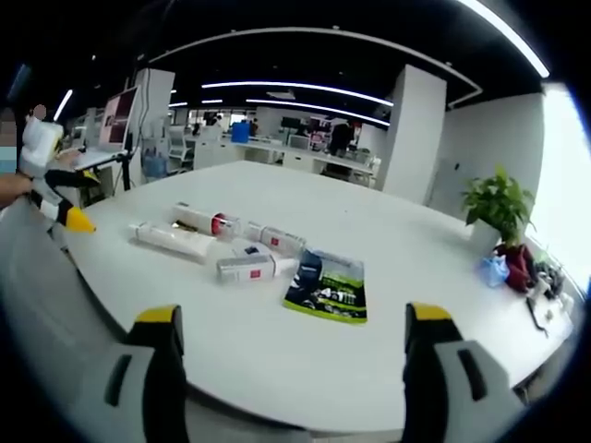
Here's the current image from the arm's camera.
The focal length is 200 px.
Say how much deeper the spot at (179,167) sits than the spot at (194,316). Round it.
approximately 9 feet
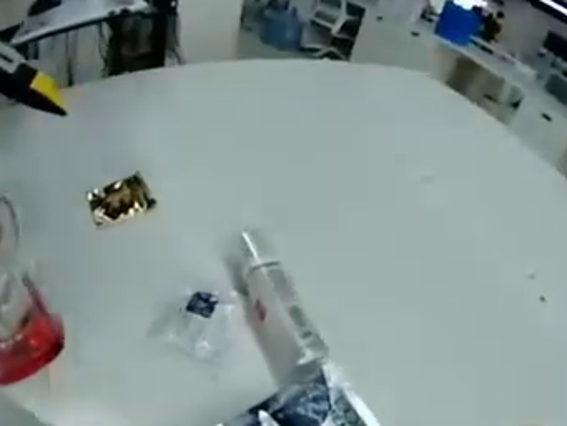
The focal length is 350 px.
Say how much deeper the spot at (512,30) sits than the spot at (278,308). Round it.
approximately 11 feet
